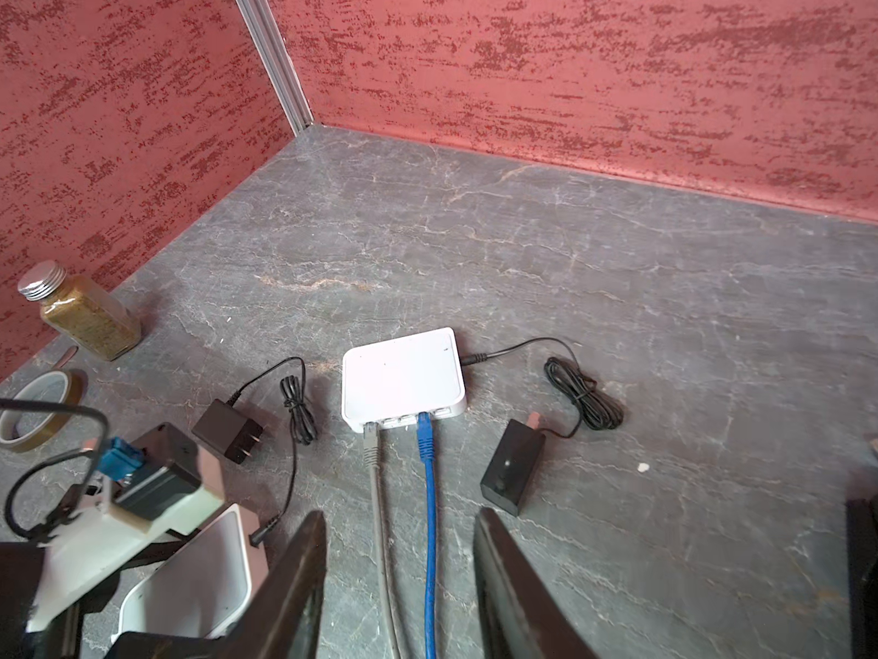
Question: Should the end effector go left or right so it's aligned with the grey plug @ (371, 437)? Format: JSON
Answer: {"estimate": "left"}

Question: Which side of the fingers is the switch @ (401, 374) on, and how far over? [millimeters] Format: JSON Count right as positive.
Answer: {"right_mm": 10}

Question: How far does the arm still need to advance before the fingertips are even with the grey plug @ (371, 437)? [millimeters] Format: JSON
Answer: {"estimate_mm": 165}

